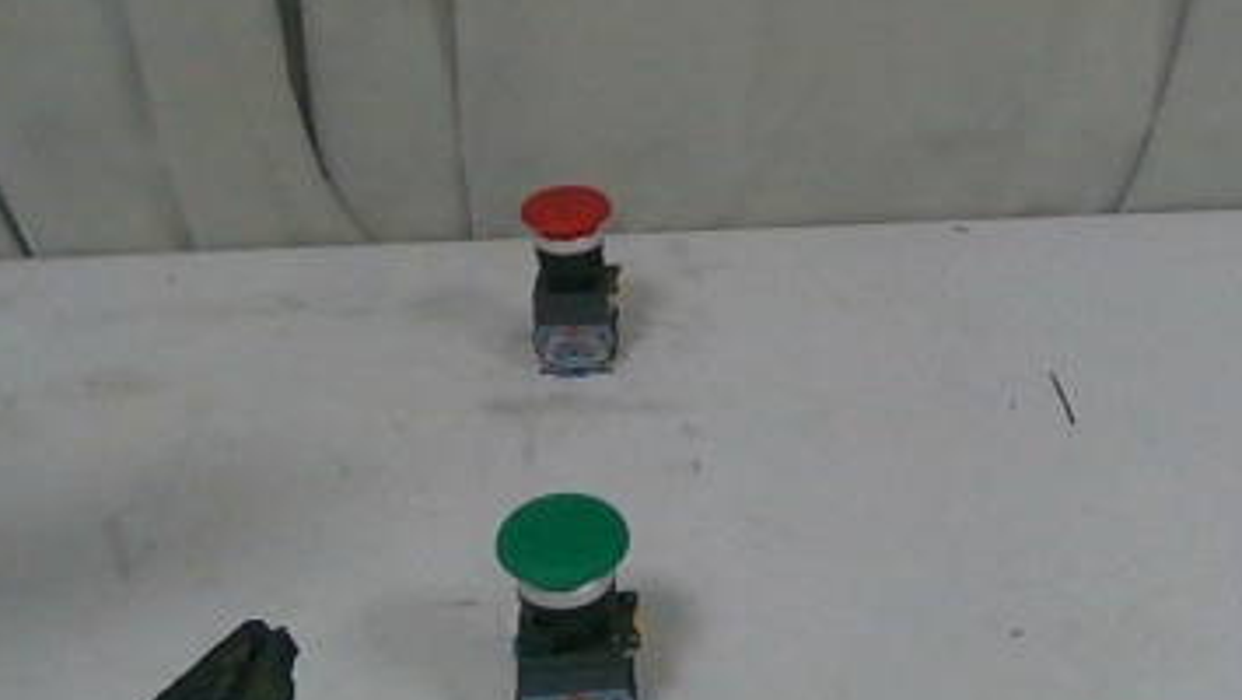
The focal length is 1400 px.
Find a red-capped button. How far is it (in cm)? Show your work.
Pixel: (561, 211)
Edges: (523, 213), (610, 213)
Apparent size = 610 - 523 = 87 px
True size ≈ 3.6 cm
Distance from the camera = focal length × true size / apparent size = 1400 × 3.6 / 87 = 57.9 cm
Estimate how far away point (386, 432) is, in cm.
57.3
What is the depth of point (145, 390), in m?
0.61
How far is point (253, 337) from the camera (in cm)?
64.1
